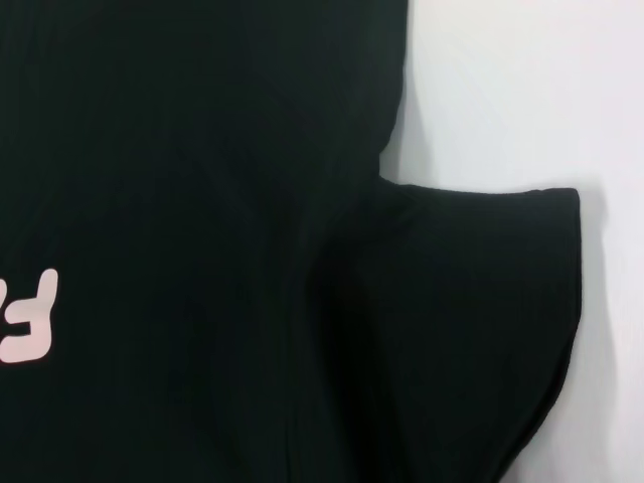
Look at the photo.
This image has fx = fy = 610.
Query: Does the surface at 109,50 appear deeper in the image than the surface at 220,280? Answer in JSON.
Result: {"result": true}
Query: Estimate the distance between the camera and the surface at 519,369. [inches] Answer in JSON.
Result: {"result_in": 8.3}
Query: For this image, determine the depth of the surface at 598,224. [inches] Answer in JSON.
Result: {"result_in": 8.5}
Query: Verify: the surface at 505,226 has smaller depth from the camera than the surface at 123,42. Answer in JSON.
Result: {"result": true}
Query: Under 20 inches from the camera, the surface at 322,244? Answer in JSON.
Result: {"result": true}
